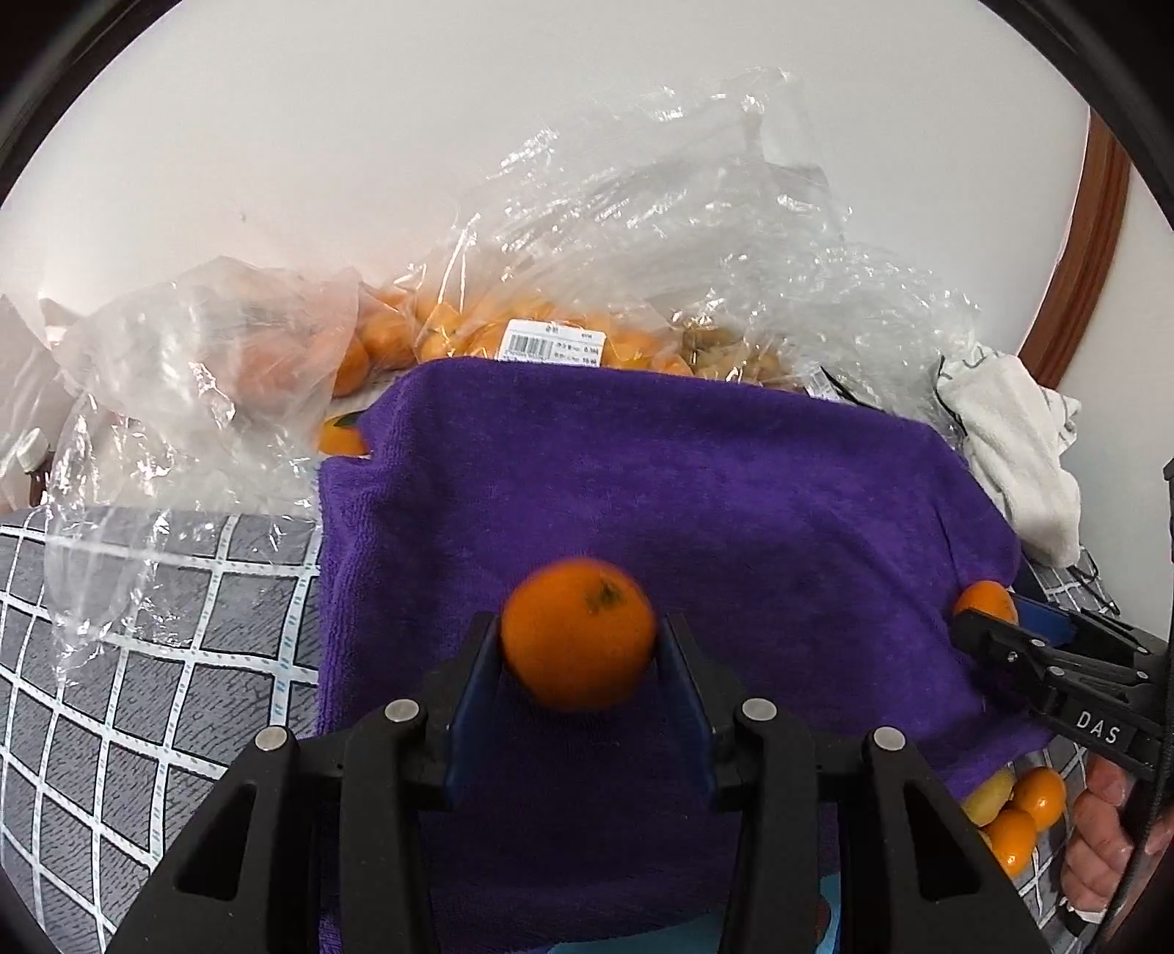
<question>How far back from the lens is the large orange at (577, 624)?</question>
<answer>10.1 centimetres</answer>
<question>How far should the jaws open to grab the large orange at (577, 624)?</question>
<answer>3.8 centimetres</answer>
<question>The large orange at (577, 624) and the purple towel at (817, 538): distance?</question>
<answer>15.0 centimetres</answer>
